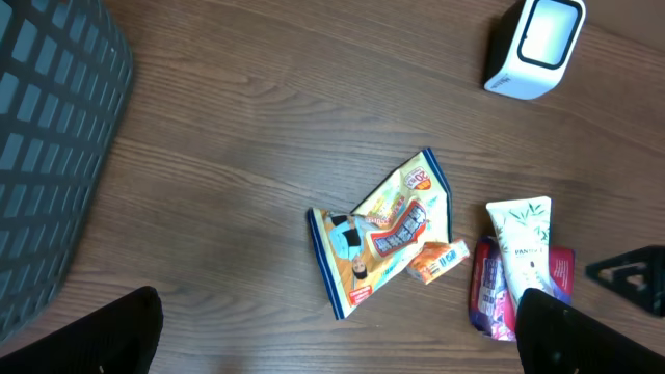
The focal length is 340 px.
The gap between the jaw tips and the yellow packet at [368, 240] is about 32.9 centimeters.
With respect to the fingers, the grey basket at [65, 53] is located on the left.
The gripper, to aim squarely at the grey basket at [65, 53], must move in the image up.
Along the tool axis, the grey basket at [65, 53] sits beyond the tool tip by 22.2 centimeters.
